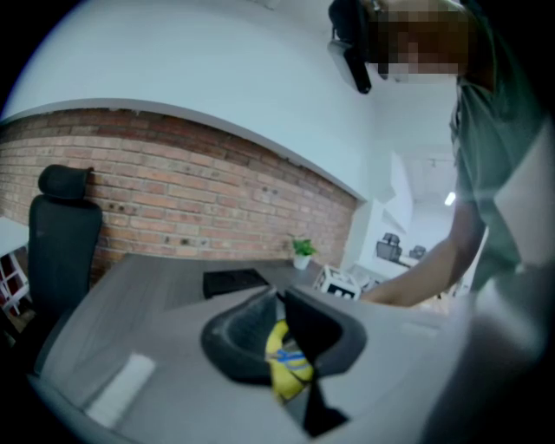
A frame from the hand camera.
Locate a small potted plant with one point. (302, 253)
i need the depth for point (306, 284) Around 24.6 in.
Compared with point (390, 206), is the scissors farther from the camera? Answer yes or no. The camera can't see the scissors from here.
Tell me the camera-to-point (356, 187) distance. Around 40.6 in.
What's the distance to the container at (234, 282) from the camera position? Around 15.6 in.
